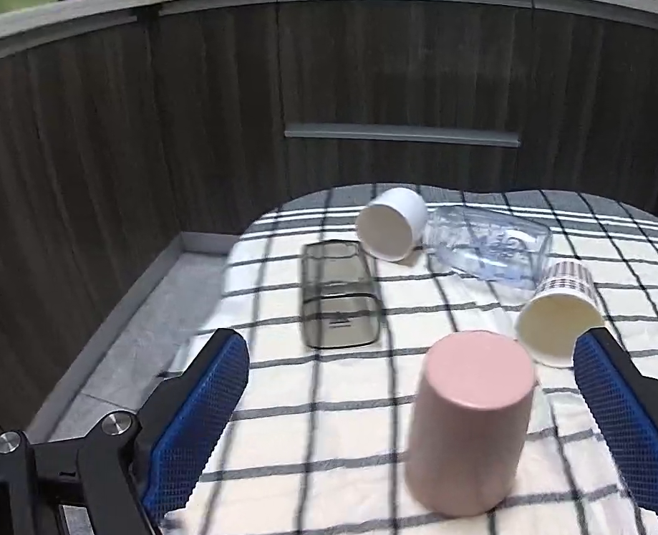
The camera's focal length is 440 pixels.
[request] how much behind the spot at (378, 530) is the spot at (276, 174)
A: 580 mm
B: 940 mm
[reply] B: 940 mm
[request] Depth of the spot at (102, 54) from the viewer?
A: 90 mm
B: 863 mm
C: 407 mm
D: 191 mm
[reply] B: 863 mm
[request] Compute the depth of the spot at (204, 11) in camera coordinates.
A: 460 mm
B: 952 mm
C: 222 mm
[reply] B: 952 mm
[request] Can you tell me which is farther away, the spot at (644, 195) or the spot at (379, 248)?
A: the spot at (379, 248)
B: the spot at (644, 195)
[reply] B: the spot at (644, 195)
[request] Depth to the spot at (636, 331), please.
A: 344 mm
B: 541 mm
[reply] A: 344 mm
